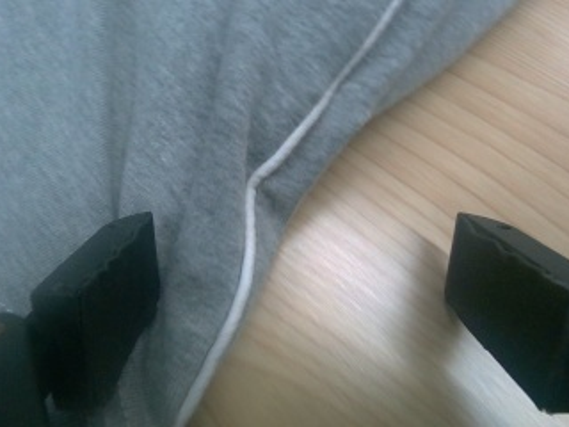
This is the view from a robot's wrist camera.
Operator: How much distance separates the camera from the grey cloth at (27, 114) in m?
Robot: about 0.106 m
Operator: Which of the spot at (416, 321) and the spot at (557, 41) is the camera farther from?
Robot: the spot at (557, 41)
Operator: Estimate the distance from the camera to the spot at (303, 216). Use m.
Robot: about 0.109 m
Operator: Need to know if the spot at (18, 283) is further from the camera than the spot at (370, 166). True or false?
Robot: false
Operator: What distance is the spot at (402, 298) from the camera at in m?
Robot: about 0.104 m
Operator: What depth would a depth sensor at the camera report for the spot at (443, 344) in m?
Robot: about 0.100 m
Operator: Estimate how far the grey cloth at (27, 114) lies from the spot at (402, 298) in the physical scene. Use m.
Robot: about 0.115 m
